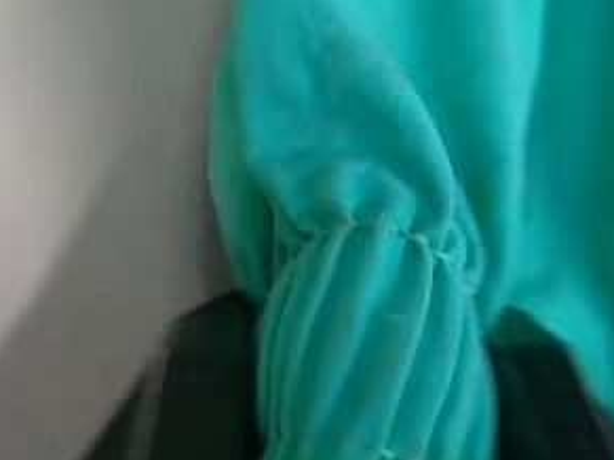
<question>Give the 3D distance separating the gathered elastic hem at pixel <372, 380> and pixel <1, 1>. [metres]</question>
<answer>approximately 0.055 metres</answer>
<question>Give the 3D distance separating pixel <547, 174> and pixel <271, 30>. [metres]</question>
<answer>approximately 0.041 metres</answer>
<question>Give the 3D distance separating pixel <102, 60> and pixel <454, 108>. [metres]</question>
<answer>approximately 0.039 metres</answer>
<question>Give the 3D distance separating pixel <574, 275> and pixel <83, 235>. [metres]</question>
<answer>approximately 0.059 metres</answer>
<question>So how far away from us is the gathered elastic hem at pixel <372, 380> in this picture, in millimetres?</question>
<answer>approximately 65 millimetres</answer>
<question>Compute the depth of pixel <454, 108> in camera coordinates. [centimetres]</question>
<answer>approximately 9.1 centimetres</answer>
